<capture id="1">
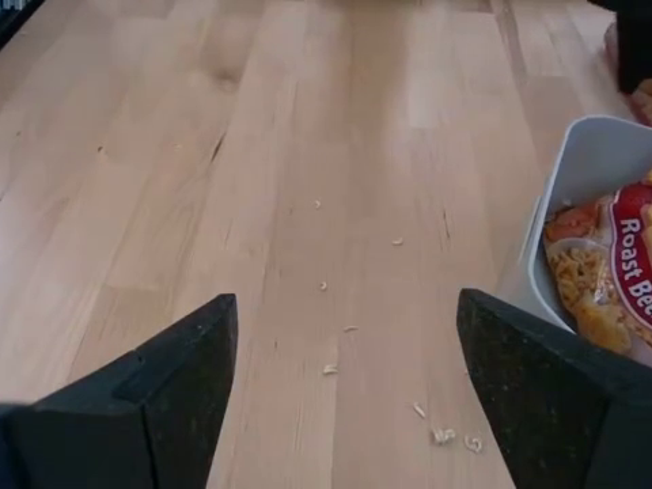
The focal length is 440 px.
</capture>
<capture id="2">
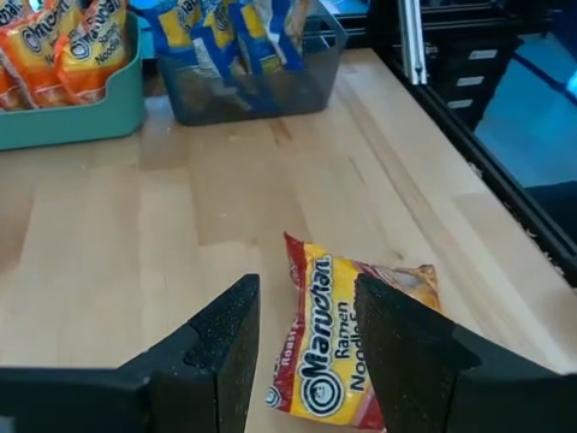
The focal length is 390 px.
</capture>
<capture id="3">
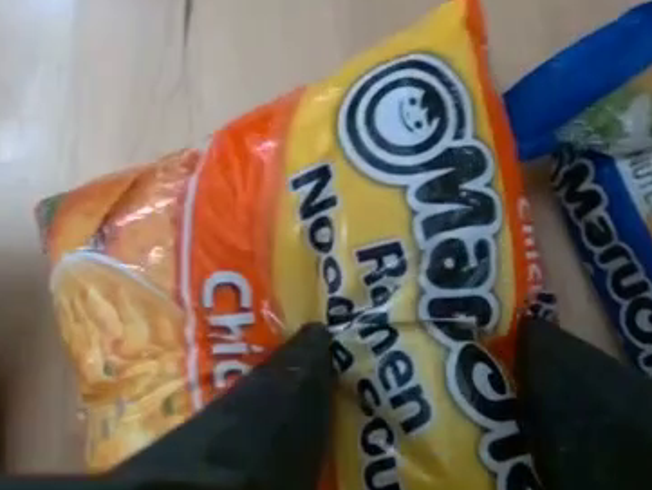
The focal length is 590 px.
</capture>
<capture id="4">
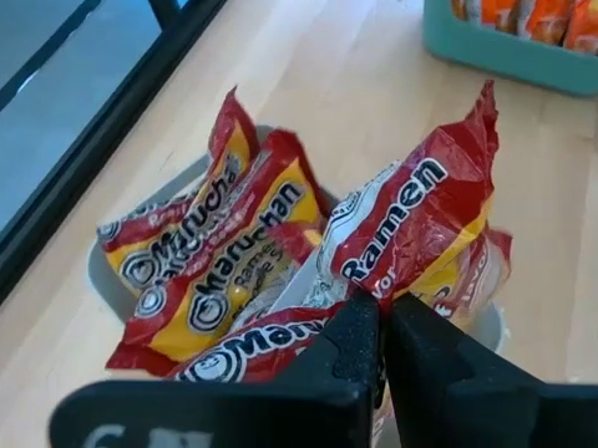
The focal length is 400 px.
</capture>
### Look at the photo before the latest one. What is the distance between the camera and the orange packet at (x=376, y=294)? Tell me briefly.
Somewhere near 9.8 centimetres.

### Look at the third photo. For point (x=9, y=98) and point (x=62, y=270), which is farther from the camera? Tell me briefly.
point (x=9, y=98)

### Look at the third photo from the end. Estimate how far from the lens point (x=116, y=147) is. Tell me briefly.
39.4 centimetres.

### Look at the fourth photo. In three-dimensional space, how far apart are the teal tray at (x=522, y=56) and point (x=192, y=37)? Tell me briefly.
Looks like 30.9 centimetres.

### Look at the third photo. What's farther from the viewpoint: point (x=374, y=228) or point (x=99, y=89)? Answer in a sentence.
My answer is point (x=99, y=89).

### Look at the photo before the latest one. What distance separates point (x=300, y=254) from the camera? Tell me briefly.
10.7 centimetres, roughly.

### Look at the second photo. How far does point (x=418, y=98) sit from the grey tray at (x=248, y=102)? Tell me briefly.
Close to 21.9 centimetres.

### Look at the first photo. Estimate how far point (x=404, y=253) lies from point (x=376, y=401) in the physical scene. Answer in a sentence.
I get 9.4 centimetres.

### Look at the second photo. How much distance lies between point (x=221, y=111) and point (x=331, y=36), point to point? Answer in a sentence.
It comes to 14.2 centimetres.

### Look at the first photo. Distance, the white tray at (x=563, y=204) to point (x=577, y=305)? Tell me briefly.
Looks like 6.7 centimetres.

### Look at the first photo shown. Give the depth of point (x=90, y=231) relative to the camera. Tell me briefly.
27.7 centimetres from the camera.

